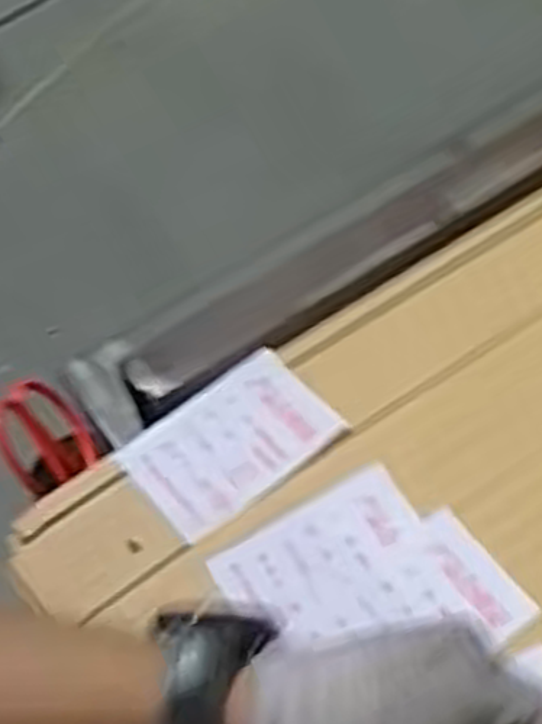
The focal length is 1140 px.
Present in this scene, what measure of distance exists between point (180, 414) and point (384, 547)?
141 millimetres

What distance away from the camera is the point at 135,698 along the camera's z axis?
1.293 ft

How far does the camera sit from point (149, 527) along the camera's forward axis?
60.7 centimetres

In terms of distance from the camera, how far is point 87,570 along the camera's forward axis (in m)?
0.60

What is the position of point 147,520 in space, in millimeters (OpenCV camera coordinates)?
(-64, 84, 609)

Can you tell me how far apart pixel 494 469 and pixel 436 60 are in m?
1.83

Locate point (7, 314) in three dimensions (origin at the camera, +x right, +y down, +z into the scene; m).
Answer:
(-0.480, -0.081, 2.233)

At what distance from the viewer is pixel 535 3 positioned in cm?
226.9

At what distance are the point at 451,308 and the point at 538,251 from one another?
66mm

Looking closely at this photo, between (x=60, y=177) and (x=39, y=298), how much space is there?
0.22 metres

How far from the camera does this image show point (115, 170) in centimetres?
223.2

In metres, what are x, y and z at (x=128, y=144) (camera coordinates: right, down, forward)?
(-0.258, -0.397, 2.259)

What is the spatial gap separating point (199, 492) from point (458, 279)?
19.8cm

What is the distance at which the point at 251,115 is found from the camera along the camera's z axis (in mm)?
2316

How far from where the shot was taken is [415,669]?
1.236 ft

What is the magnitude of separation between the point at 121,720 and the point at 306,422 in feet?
0.85

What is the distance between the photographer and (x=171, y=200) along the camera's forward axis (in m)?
2.29

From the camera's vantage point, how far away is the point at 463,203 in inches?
27.13
